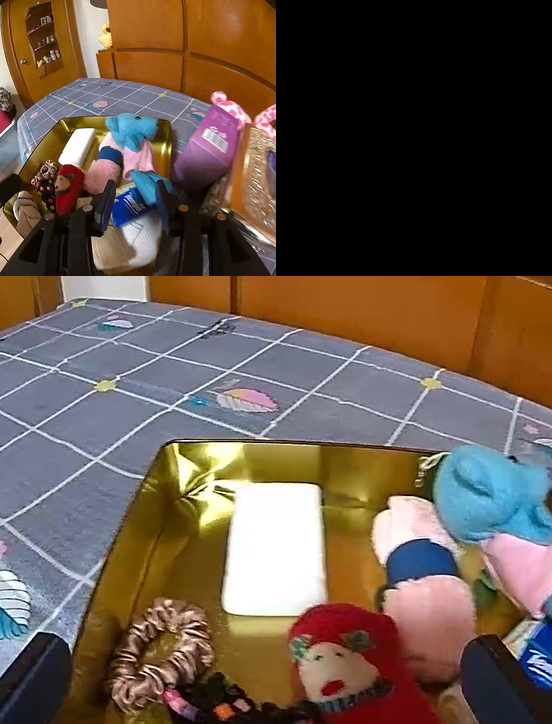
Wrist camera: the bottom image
Q1. How far is the red doll at column 368, row 692 from me, looking through this camera?
A1. Approx. 18.8 cm.

Q2. Is the camera closer to the surface at column 210, row 321 than to the grey checked bed at column 87, row 425? Return a boolean.
A2. False

Q3. Between the gold tray at column 148, row 547 and the surface at column 35, row 335, which is further from where the shot was taken?
A3. The surface at column 35, row 335.

Q4. distance camera the surface at column 126, row 503
A4. Approx. 34.7 cm.

Q5. quick q: the surface at column 154, row 545 farther from cam than the surface at column 127, row 621? Return a boolean.
A5. True

Q6. Which one is more distant from the lens: the surface at column 52, row 586 or the surface at column 129, row 291?
A6. The surface at column 129, row 291.

